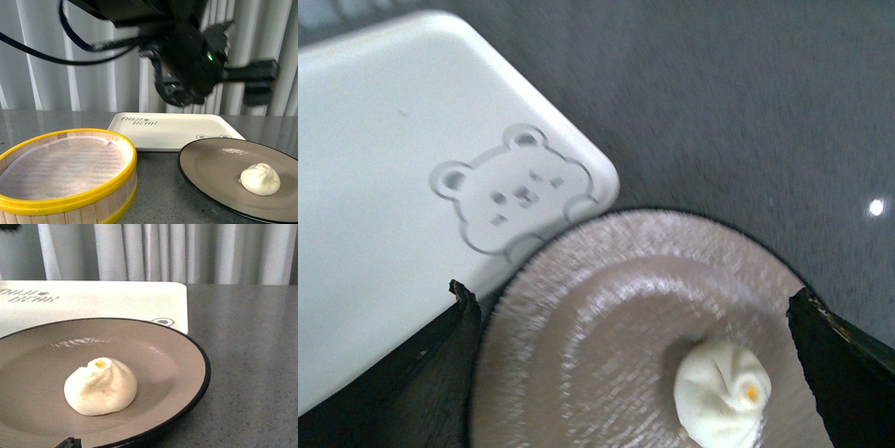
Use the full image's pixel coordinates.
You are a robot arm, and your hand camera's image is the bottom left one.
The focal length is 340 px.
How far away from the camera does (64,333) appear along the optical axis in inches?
15.11

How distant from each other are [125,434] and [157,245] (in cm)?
53.2

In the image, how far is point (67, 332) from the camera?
1.266ft

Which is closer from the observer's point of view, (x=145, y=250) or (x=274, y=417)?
(x=274, y=417)

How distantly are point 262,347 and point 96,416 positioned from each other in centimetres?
25.4

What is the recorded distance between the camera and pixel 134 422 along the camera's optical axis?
24.1cm

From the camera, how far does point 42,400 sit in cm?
31.0

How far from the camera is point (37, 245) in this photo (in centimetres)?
76.5

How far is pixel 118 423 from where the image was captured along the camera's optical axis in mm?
267

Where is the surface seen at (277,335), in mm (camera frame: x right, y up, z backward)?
(186, 1, -473)

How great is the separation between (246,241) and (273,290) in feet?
0.375

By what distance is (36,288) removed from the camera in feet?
2.299

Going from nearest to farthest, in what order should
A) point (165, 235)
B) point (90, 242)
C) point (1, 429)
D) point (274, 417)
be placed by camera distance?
point (1, 429), point (274, 417), point (165, 235), point (90, 242)

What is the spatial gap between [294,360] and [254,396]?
0.105 meters

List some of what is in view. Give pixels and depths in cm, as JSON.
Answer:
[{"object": "bun", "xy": [99, 387], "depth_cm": 26.6}, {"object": "plate", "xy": [15, 402], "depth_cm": 30.2}]

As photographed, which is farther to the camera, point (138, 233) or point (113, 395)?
point (138, 233)

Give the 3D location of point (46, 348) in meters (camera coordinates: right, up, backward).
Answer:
(-0.108, -0.015, -0.368)

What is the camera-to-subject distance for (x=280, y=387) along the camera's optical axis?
0.348m
